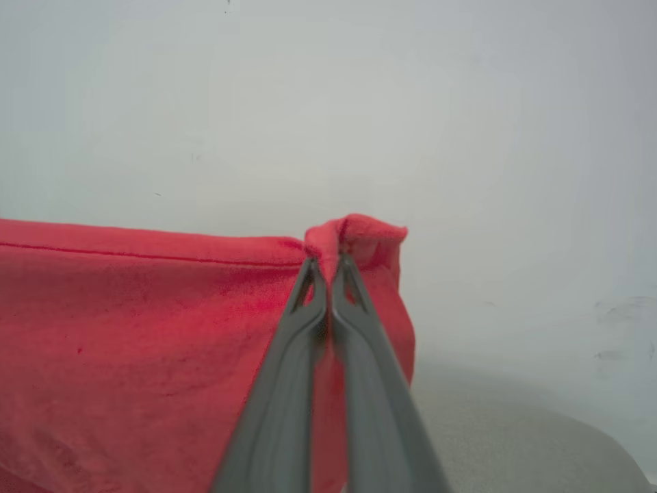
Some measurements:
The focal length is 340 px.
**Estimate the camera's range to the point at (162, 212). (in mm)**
Approximately 673 mm.

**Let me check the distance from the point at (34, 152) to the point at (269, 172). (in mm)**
Approximately 572 mm.

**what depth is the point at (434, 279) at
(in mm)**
Approximately 565 mm.

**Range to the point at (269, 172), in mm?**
Approximately 565 mm.

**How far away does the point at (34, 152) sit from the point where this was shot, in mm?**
Approximately 705 mm.

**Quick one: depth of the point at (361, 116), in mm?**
Approximately 483 mm.

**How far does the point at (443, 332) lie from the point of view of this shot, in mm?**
Approximately 608 mm.

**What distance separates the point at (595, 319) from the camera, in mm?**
Approximately 516 mm.

